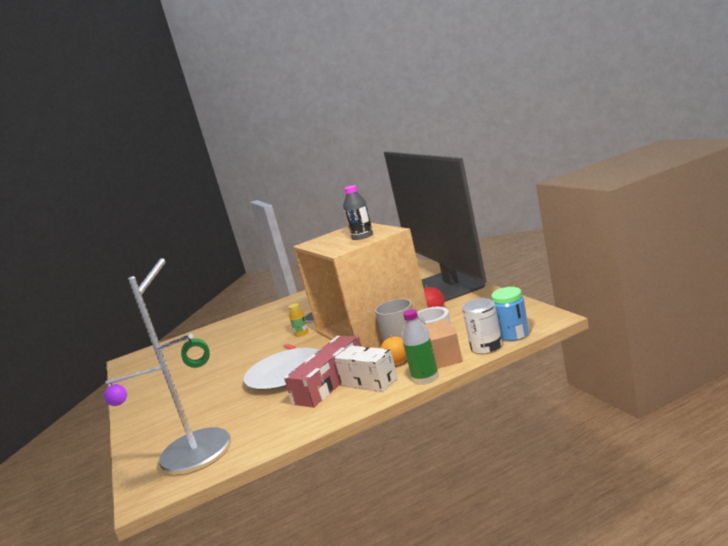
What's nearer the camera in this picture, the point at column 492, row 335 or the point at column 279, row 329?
point at column 492, row 335
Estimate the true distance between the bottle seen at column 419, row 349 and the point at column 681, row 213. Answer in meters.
1.46
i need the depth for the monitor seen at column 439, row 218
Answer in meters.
1.76
